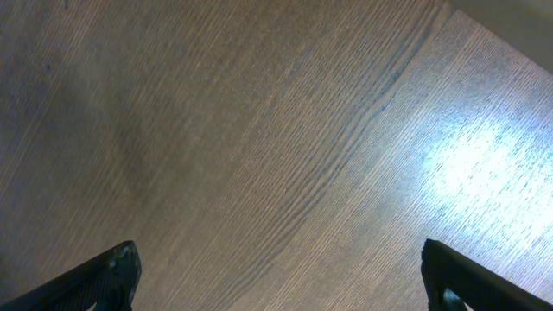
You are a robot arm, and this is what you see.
[request] Camera distance of pixel 124,206? Reply in plain English.
[reply] The depth of pixel 124,206 is 288 mm.
[request] Distance of pixel 187,203 from the lens? Reply in plain English.
[reply] Pixel 187,203 is at a depth of 284 mm.
[request] How far are pixel 95,127 and pixel 124,206 from each other? Reply in plain English.
[reply] The vector from pixel 95,127 to pixel 124,206 has a length of 85 mm.
[request] How far away does pixel 378,225 sit from the point where this was shot? Reply in plain English.
[reply] Relative to the camera, pixel 378,225 sits at a depth of 276 mm.
[request] Less than 470 mm from the camera: is that where pixel 143,77 is?
[reply] yes
[request] Estimate depth: pixel 367,154. Reply in plain English.
[reply] Measured from the camera, pixel 367,154 is 268 mm away.
[request] How much distance separates the camera from pixel 320,207? Reply in plain English.
[reply] The estimated depth of pixel 320,207 from the camera is 277 mm.
